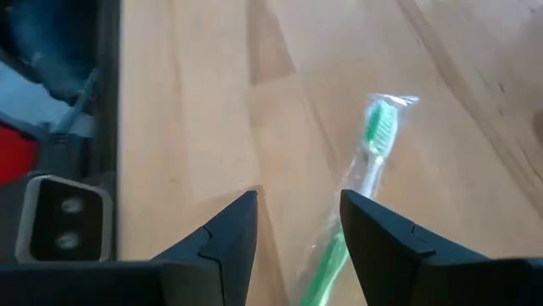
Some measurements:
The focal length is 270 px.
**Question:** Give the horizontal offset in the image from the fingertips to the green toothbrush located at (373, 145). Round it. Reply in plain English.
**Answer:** Centering the tool tip on the green toothbrush located at (373, 145) calls for a sideways translation of 0.04 meters to the right.

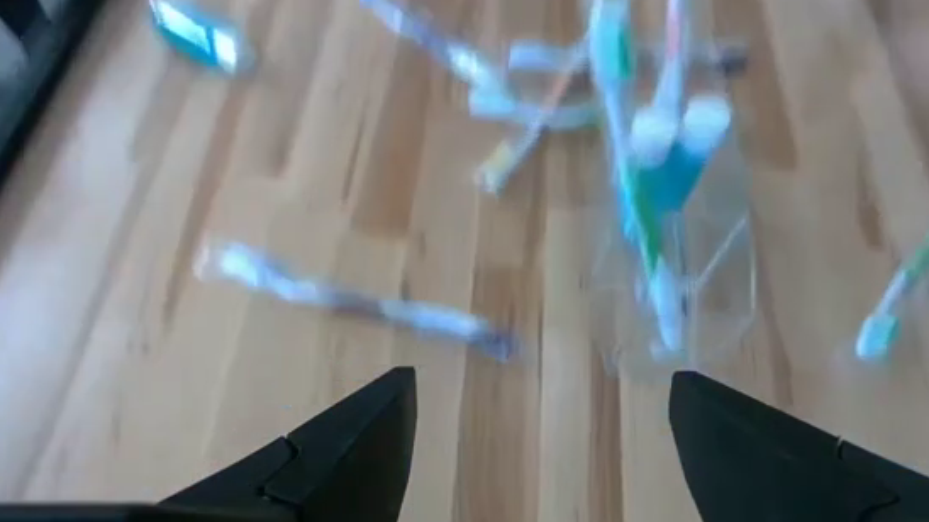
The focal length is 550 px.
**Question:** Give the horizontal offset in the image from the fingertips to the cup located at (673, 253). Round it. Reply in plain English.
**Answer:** Centering the tool tip on the cup located at (673, 253) calls for a sideways translation of 0.10 meters to the right.

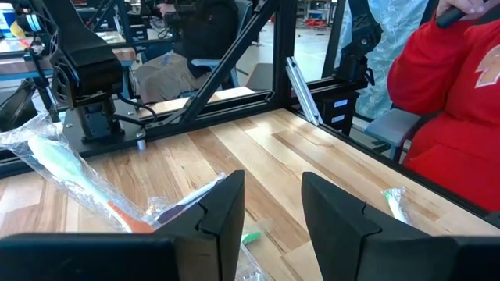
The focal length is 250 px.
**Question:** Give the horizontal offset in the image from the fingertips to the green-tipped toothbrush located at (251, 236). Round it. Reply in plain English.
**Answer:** Centering the tool tip on the green-tipped toothbrush located at (251, 236) calls for a sideways translation of 0.01 meters to the left.

